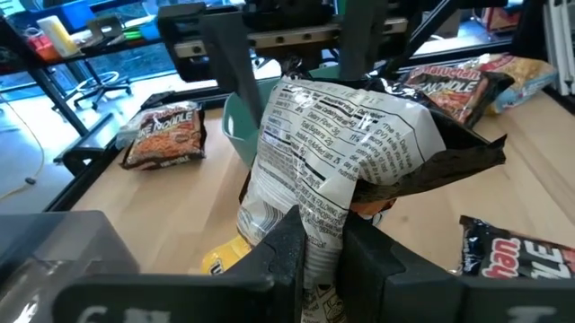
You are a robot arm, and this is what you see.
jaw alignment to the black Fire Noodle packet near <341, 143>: right 0.9 cm / up 2.6 cm
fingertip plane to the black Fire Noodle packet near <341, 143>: 0.7 cm
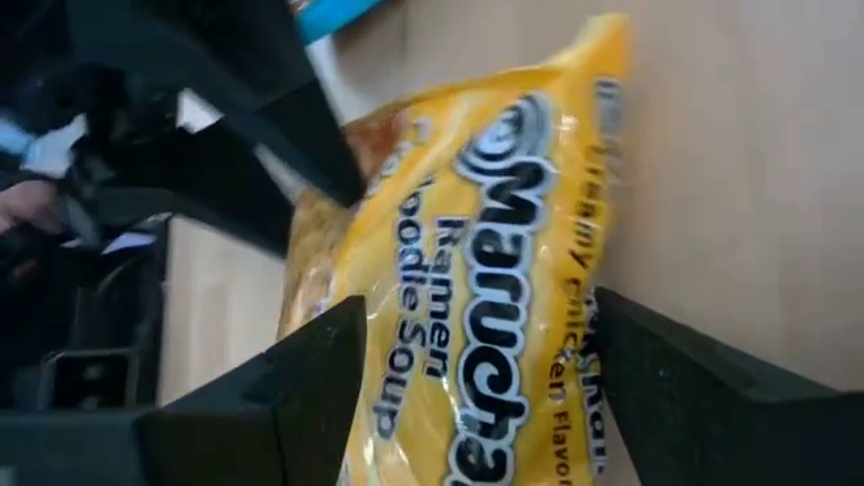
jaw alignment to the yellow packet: left 0.1 cm / up 2.0 cm
